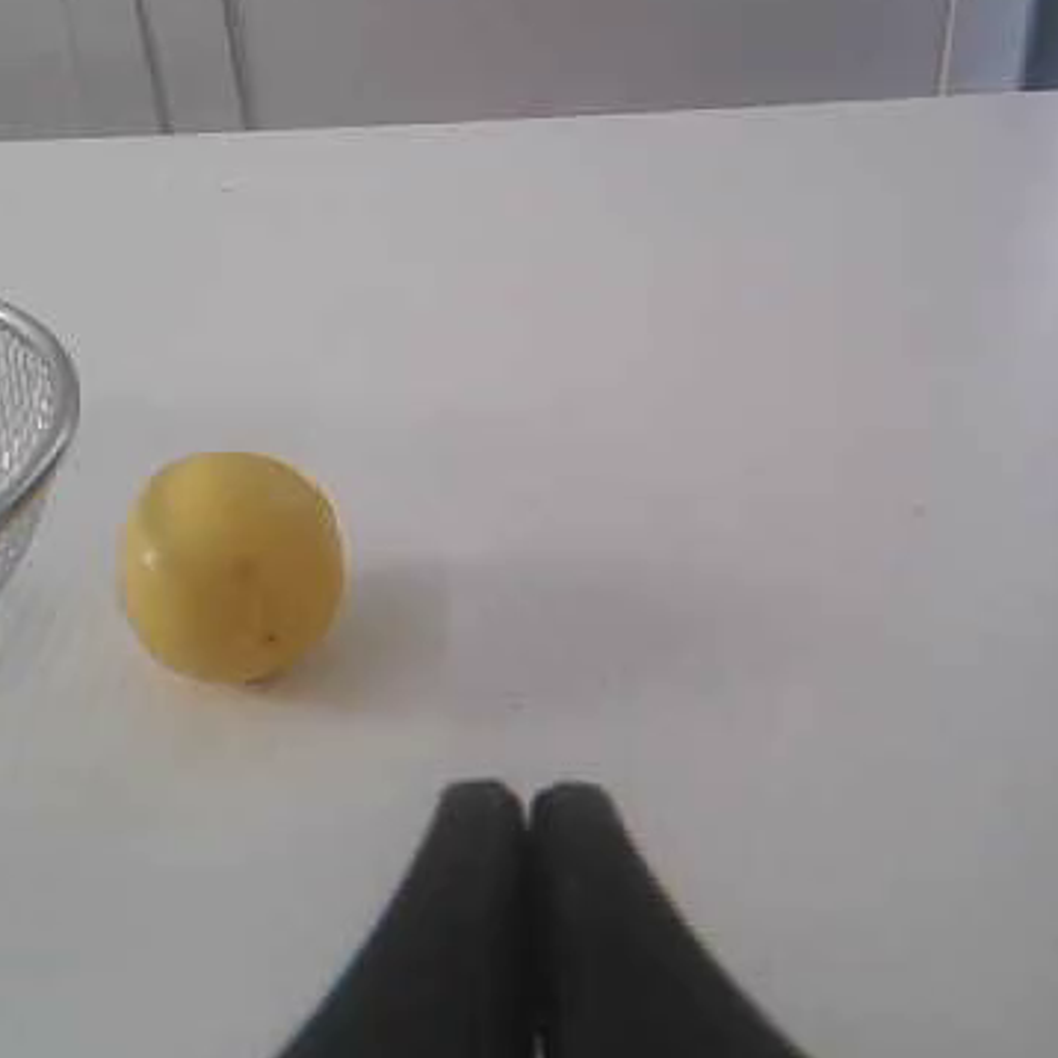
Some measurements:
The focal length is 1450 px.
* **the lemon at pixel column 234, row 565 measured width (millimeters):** 55
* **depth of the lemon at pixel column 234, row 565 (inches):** 13.6
